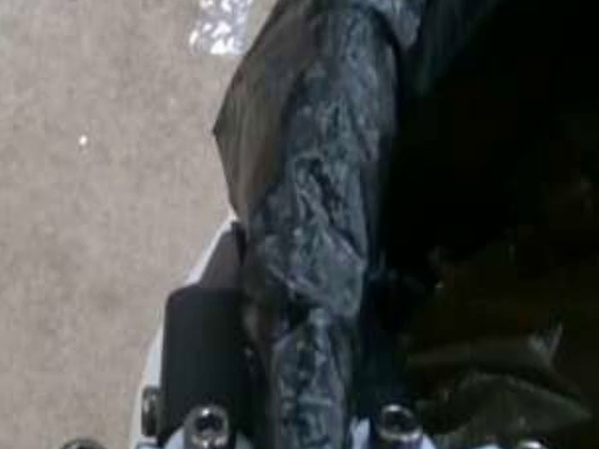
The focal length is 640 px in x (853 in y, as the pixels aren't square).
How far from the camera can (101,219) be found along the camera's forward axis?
1.677 feet

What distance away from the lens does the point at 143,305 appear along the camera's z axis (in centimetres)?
49.5

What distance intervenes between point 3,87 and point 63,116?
56 mm

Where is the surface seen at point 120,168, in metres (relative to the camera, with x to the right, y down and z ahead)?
(-0.154, -0.036, 0.536)

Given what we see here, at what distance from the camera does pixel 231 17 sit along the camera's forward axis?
0.64 metres

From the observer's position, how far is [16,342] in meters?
0.45

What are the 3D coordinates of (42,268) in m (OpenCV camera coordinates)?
(-0.201, 0.025, 0.478)

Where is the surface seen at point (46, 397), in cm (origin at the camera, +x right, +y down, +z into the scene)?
(-18.4, 9.4, 44.1)

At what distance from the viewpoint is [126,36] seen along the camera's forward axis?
1.947 feet

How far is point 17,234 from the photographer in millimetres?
482

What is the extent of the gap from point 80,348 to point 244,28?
0.985 ft

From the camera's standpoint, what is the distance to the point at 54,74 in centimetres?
55.1

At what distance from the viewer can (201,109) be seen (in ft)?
1.92

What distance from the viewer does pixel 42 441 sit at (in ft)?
1.41
